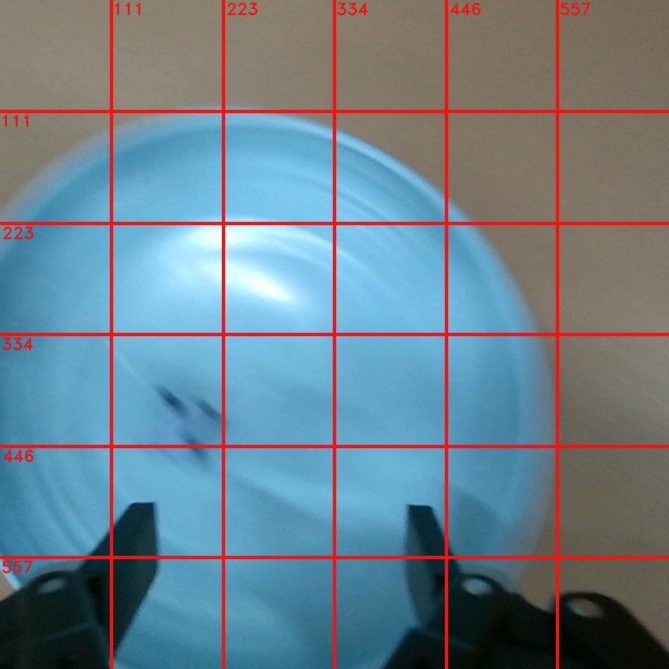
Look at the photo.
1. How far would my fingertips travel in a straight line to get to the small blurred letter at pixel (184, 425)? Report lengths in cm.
5.8 cm.
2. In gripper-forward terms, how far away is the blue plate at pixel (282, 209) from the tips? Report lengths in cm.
Looks like 2.6 cm.
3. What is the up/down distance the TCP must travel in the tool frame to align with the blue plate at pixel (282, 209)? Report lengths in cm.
Move 10.4 cm up.
